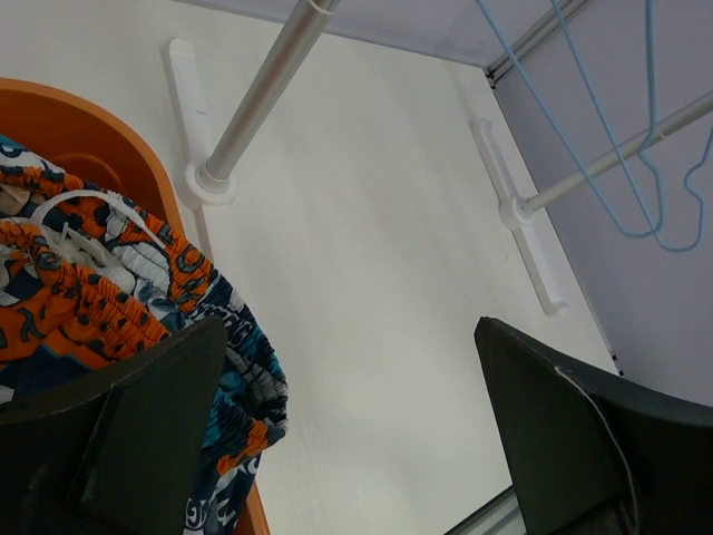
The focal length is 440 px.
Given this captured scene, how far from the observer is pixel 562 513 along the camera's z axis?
0.090 meters

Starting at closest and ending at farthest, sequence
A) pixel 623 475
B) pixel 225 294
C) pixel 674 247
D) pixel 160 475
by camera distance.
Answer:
pixel 623 475
pixel 160 475
pixel 225 294
pixel 674 247

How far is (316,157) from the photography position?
57.5cm

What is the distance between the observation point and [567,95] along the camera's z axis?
0.854 metres

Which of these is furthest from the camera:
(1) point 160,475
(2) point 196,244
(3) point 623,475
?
(2) point 196,244

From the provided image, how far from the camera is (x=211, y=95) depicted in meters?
0.520

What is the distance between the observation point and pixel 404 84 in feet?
2.426

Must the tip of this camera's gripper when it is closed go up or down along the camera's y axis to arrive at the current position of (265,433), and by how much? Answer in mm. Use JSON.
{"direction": "down", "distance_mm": 56}

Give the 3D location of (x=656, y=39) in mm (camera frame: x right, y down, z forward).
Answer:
(506, -393, 728)

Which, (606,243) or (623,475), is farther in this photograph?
(606,243)

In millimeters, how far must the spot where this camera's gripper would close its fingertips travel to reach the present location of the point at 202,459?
107

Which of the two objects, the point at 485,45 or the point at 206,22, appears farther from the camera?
the point at 485,45

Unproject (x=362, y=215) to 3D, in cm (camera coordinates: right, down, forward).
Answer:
(0.6, -7.4, 58.0)

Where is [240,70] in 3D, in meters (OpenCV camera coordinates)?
(-0.152, -0.259, 0.557)

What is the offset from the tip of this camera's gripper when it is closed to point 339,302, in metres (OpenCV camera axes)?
(-0.020, 0.017, 0.363)

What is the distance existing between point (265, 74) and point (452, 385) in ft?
1.383

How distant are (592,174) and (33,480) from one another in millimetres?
705

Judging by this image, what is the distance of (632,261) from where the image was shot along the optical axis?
805mm

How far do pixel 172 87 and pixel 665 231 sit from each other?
810mm

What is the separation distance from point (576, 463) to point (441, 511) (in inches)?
18.31

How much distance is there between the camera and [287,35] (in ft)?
0.965

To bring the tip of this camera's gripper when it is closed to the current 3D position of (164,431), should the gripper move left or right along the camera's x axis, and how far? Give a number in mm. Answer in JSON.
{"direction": "left", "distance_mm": 44}

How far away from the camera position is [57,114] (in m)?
0.262

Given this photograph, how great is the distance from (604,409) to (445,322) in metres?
0.522

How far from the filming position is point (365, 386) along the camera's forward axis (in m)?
0.491

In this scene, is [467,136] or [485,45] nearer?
[467,136]
